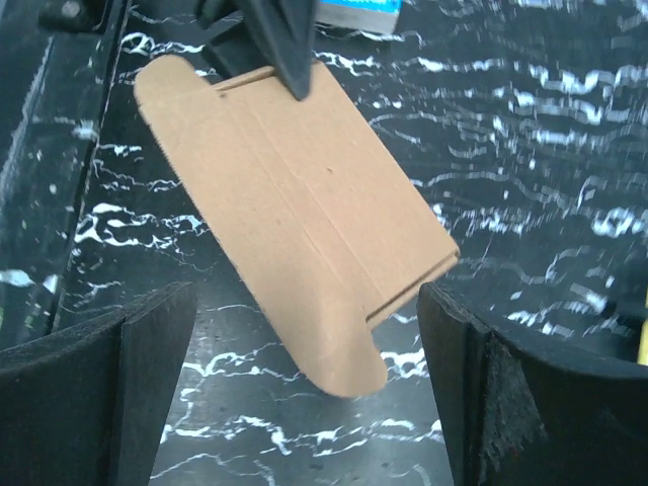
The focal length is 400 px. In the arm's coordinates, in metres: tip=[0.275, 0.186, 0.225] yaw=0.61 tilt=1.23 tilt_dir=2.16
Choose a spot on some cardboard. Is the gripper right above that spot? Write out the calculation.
Cardboard: pixel (327, 232)
Where the gripper would land: (298, 324)
Gap right in the picture ≈ 0.017 m
Gap up in the picture ≈ 0.057 m
Picture right, in the arm's axes = (cos(yaw), sin(yaw)) = (cos(0.61), sin(0.61)) = (0.820, 0.573)
Picture up, in the arm's axes = (-sin(yaw), cos(yaw)) = (-0.573, 0.820)
Move = gap right × picture right + gap up × picture up = 0.017 × (0.820, 0.573) + 0.057 × (-0.573, 0.820) = (-0.019, 0.056) m
Target = tip + move = (0.275, 0.186) + (-0.019, 0.056) = (0.256, 0.242) m
Distance to move = √((-0.019)² + 0.056²) = 0.059 m
Lined up (within 0.02 m)? 0.059 ≥ 0.02, so no
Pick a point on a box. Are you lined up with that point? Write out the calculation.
Box: pixel (372, 15)
Where the gripper would land: (298, 324)
Gap right in the picture ≈ 0.077 m
Gap up in the picture ≈ 0.351 m
Picture right, in the arm's axes = (cos(yaw), sin(yaw)) = (cos(0.61), sin(0.61)) = (0.820, 0.573)
Picture up, in the arm's axes = (-sin(yaw), cos(yaw)) = (-0.573, 0.820)
Move = gap right × picture right + gap up × picture up = 0.077 × (0.820, 0.573) + 0.351 × (-0.573, 0.820) = (-0.138, 0.332) m
Target = tip + move = (0.275, 0.186) + (-0.138, 0.332) = (0.137, 0.518) m
Distance to move = √((-0.138)² + 0.332²) = 0.360 m
Lined up (within 0.02 m)? 0.360 ≥ 0.02, so no
